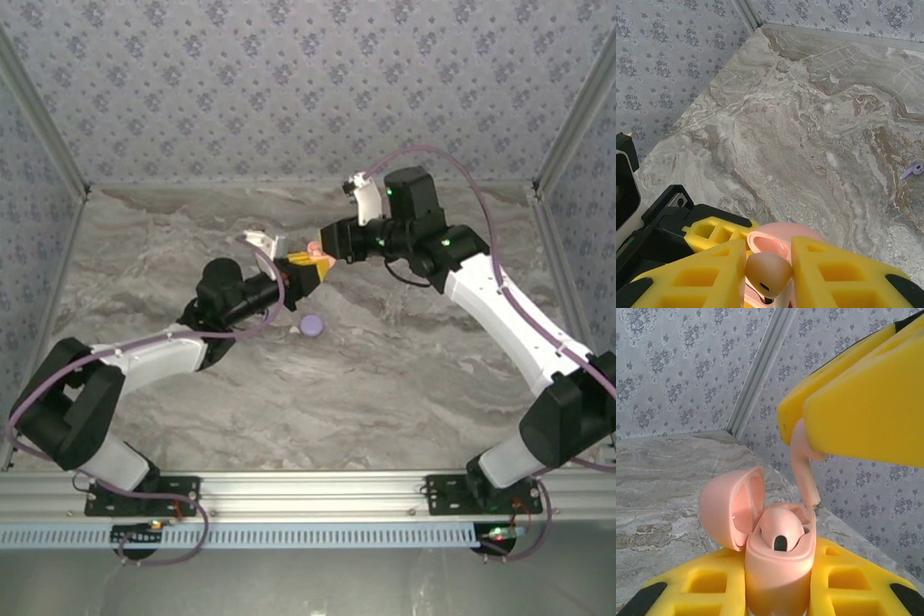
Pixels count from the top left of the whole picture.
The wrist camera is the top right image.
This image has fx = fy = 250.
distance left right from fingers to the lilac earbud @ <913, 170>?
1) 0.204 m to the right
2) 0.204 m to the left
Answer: 1
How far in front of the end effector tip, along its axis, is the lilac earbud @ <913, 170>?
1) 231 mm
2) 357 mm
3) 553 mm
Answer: 1
